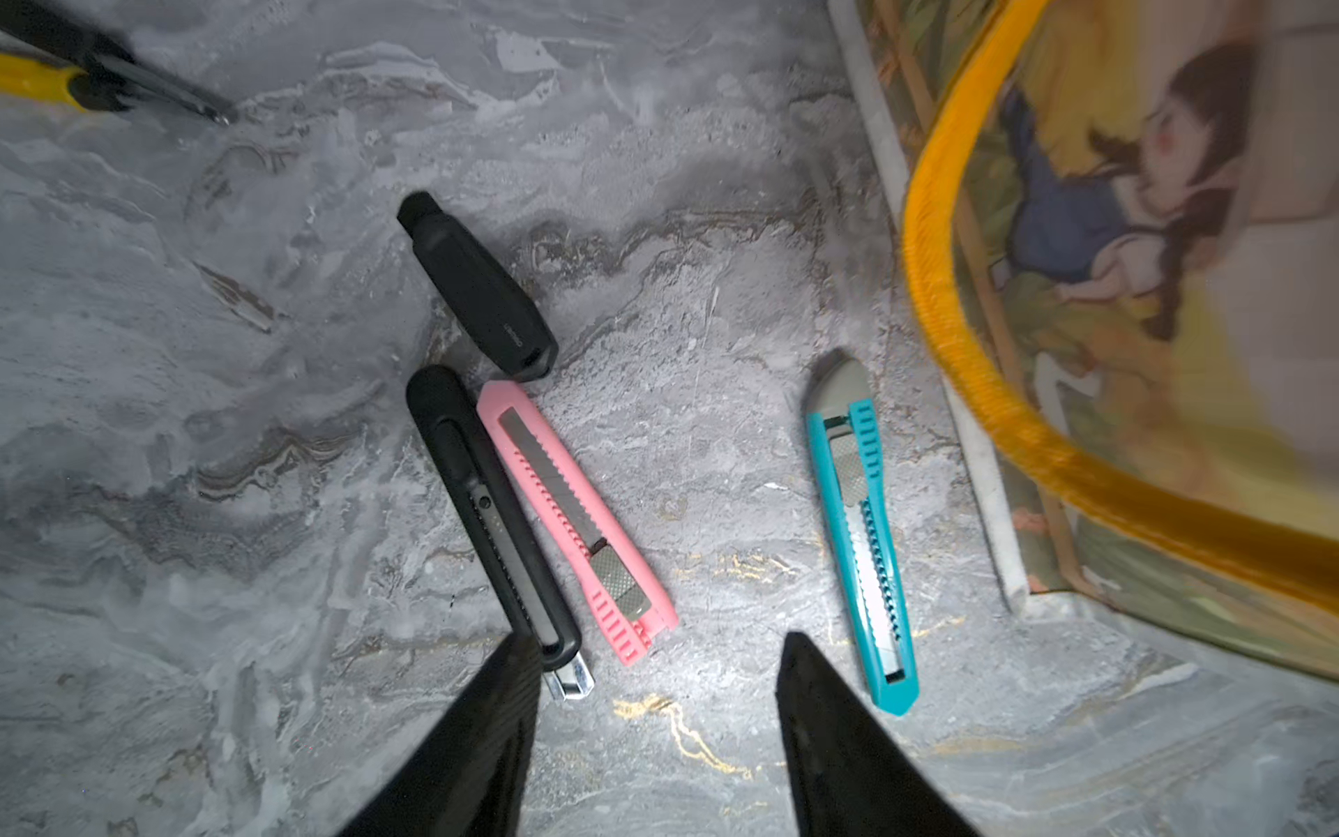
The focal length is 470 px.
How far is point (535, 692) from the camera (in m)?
0.10
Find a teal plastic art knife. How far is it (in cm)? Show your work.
Pixel: (844, 446)
Edges: (833, 543), (890, 534)
Size in the image = √((890 − 833)² + (543 − 534)²) = 58 px
Actual size ≈ 2.8 cm
Distance from the camera = focal length × actual size / size in the image = 470 × 2.8 / 58 = 22.7 cm
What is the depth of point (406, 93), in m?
0.24
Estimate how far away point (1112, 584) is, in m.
0.19
